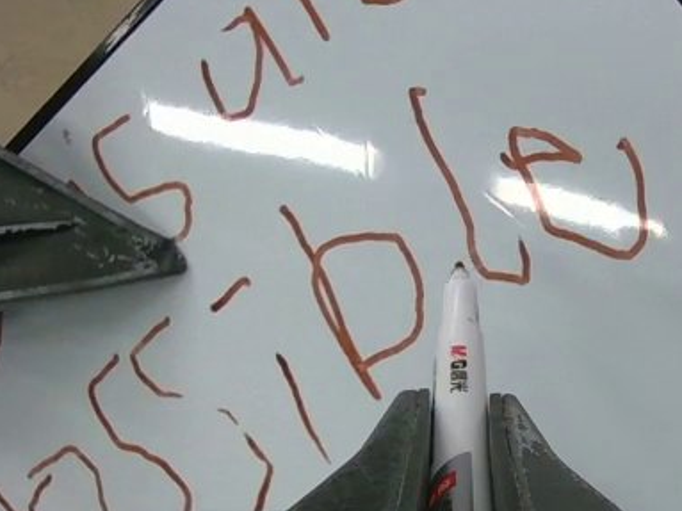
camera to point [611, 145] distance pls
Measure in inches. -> 8.8in
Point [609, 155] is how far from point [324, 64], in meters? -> 0.098m
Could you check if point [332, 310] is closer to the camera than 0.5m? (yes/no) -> yes
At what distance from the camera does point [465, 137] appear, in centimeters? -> 24.2cm
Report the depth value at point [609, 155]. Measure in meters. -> 0.223m
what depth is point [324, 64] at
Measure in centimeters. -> 25.9cm
